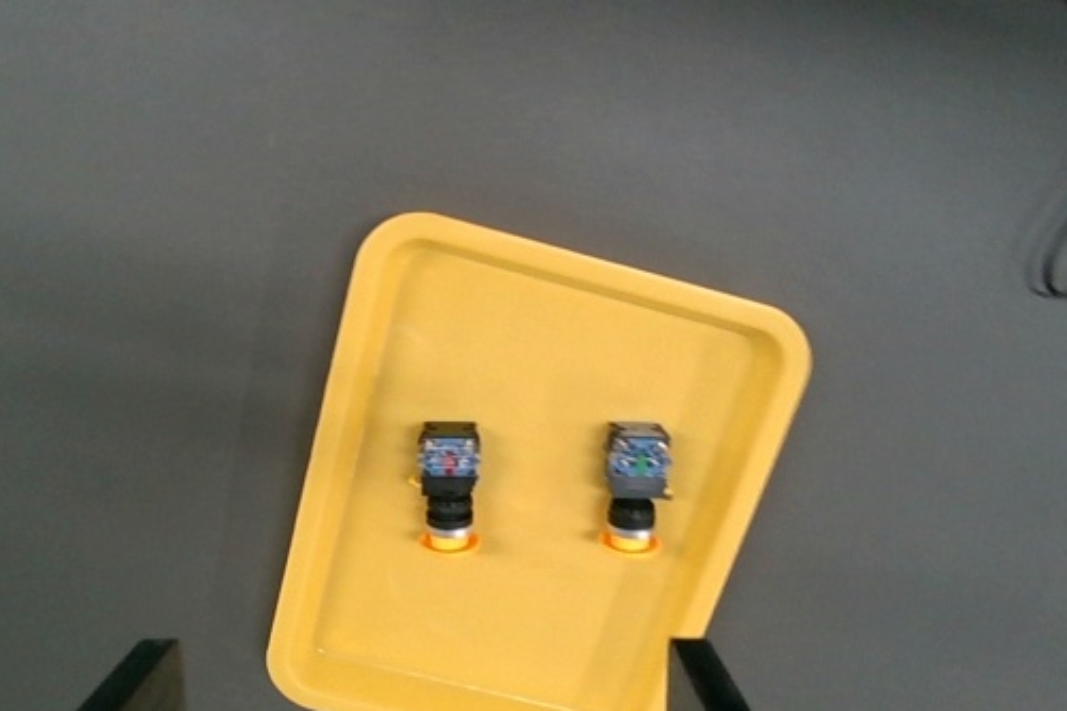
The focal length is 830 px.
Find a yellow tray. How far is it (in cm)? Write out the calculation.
Location: (516, 646)
Endpoints: (314, 447), (736, 552)
Apparent span = √((736 − 314)² + (552 − 447)²) = 435 px
True span ≈ 26.5 cm
Depth = focal length × true span / apparent span = 830 × 26.5 / 435 = 50.6 cm
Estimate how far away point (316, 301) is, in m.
0.49
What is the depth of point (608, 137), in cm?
46.3
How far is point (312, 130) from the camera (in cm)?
46.5
